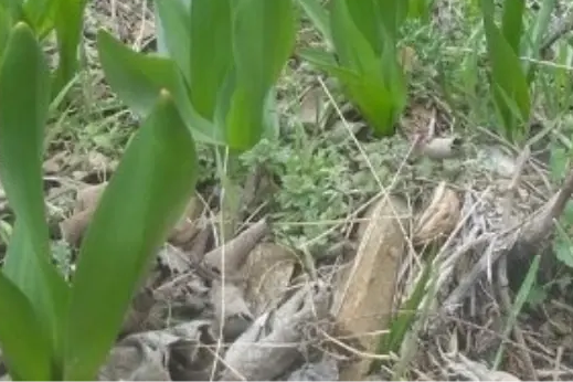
Operator: depth of the surface at [362, 29]
Robot: ~1.065 metres
Operator: depth of the broad green leaf at [25, 171]
Robot: ~0.812 metres
Operator: depth of the surface at [254, 167]
Robot: ~1.030 metres
Operator: depth of the surface at [550, 264]
Robot: ~0.987 metres
Operator: depth of the surface at [381, 56]
Robot: ~1.067 metres
Operator: How far do you reckon the surface at [550, 264] is from the broad green leaf at [25, 171]?
Robot: ~0.356 metres
Operator: distance from the surface at [254, 167] to the surface at [362, 29]?
Robot: ~0.124 metres
